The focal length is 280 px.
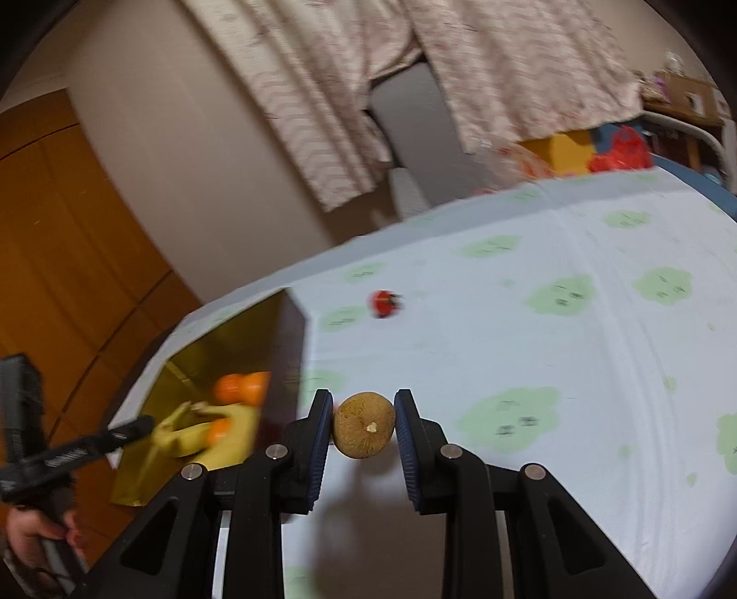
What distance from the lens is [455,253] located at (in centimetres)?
32.1

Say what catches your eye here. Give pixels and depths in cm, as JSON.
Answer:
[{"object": "cloth-covered tabletop", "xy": [529, 331], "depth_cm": 18.9}, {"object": "brown kiwi", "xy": [363, 424], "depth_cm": 10.6}, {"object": "gold tin", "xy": [203, 350], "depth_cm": 40.0}]

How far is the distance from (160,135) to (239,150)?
0.544 meters

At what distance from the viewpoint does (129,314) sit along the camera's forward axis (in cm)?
112.2

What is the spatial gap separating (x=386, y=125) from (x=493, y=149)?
50.8 centimetres

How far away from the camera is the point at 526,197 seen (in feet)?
1.082

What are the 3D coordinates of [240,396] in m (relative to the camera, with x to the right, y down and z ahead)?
(-0.128, 0.078, 0.268)

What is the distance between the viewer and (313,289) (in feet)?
1.442

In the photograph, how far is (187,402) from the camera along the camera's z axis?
1.199 feet

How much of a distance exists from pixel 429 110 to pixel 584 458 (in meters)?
1.012

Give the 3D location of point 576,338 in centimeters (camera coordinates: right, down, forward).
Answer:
(15.5, 1.2, 16.1)

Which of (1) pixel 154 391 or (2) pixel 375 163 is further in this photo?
(2) pixel 375 163

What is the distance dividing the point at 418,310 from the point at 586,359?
0.543 ft

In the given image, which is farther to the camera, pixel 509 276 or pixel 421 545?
pixel 509 276

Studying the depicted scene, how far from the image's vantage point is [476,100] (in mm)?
657

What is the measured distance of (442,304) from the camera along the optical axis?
10.46 inches

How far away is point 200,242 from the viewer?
4.567 ft

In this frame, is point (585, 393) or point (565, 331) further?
point (565, 331)
